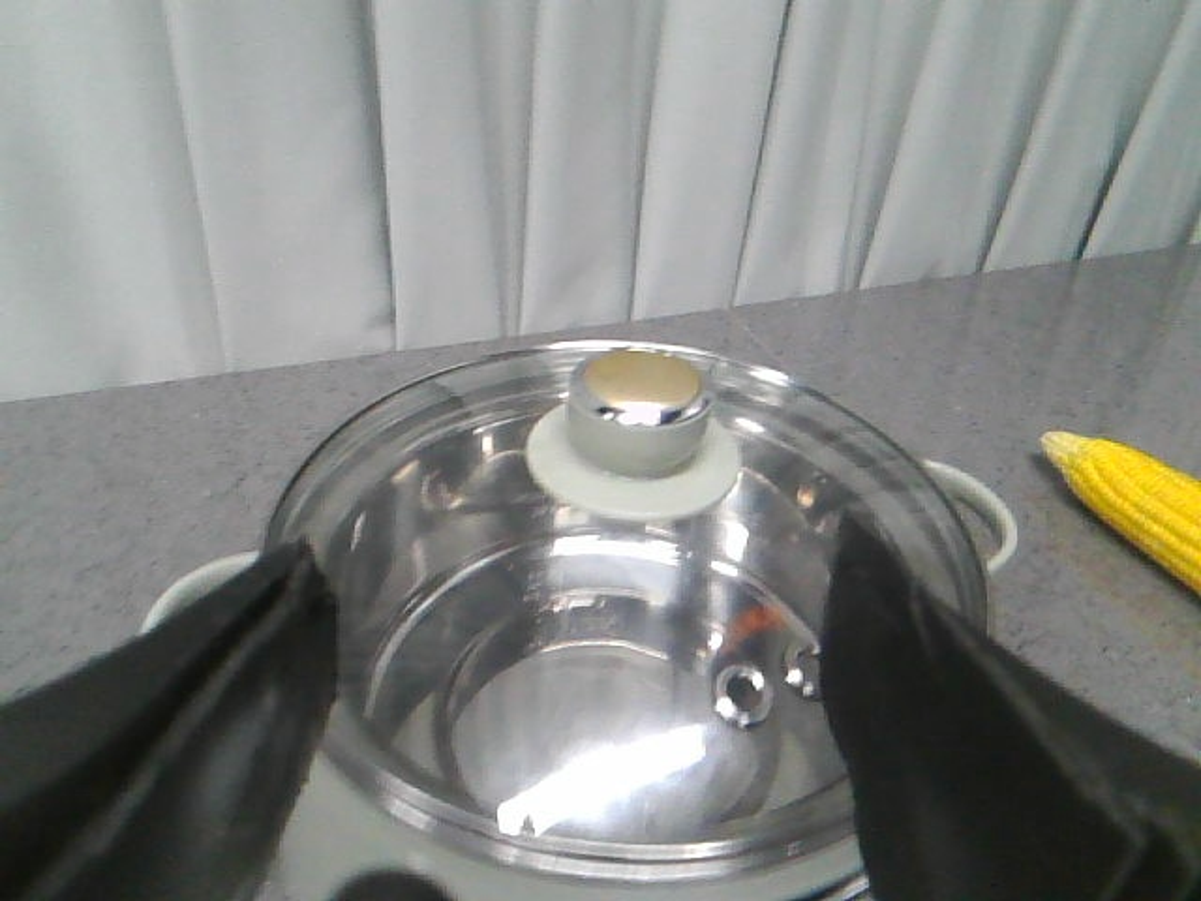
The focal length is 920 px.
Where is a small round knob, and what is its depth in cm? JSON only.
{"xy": [635, 402], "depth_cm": 27.7}
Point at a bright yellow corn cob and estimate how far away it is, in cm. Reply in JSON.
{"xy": [1136, 492], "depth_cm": 52.5}
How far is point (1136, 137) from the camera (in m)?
0.844
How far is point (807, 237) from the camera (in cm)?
77.2
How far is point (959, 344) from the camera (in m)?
0.744
